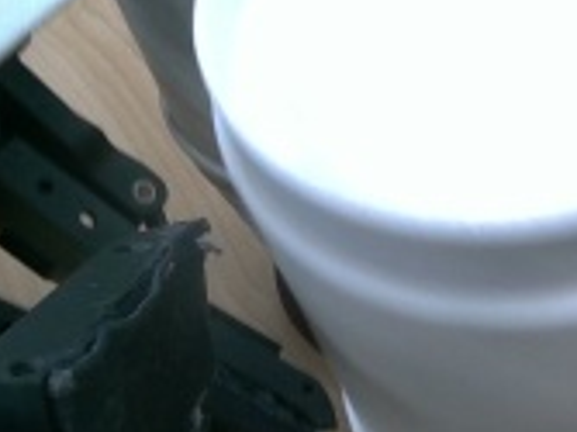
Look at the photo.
Depth estimate for pixel (174, 160), please. [cm] Reply in plain English. Answer: Estimated at 39.2 centimeters.
When you look at this picture and think about how far things are from the camera, which would you say is nearer, pixel (177, 260) or pixel (91, 63)? Reply in plain English. Answer: That's pixel (177, 260).
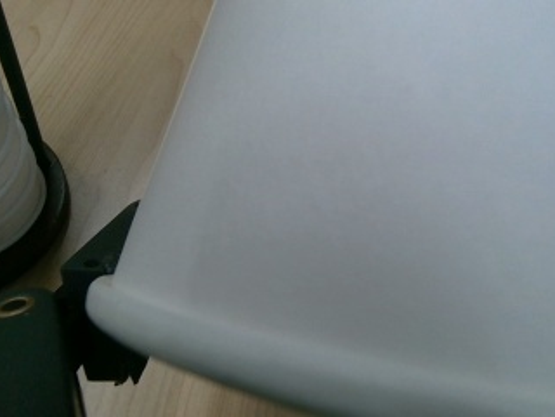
Depth estimate for pixel (44, 165), please. [cm] Reply in plain English. Answer: Estimated at 20.0 centimeters.
When you look at this picture and think about how far things are from the camera, which would you say is nearer, pixel (44, 63) or pixel (151, 376)? Reply in plain English. Answer: That's pixel (151, 376).
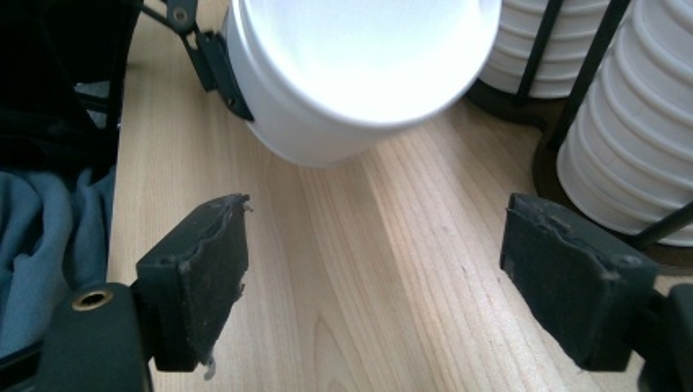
Depth estimate for pixel (468, 224), please. [cm] Reply in plain English. Answer: Estimated at 19.8 centimeters.
When you look at this picture and think about how far things are from the camera, which would you say is nearer, pixel (84, 177) or pixel (576, 260)? Reply in plain English. Answer: That's pixel (576, 260).
